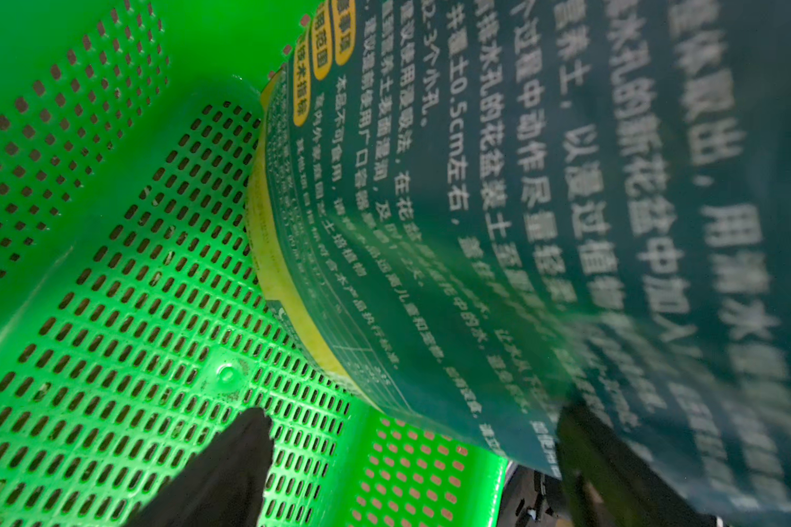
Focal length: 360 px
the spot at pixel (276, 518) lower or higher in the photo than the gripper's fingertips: lower
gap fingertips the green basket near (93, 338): 17.3 cm
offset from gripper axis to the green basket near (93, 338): 15.4 cm to the left; 3.7 cm down
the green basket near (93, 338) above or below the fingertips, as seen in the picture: above
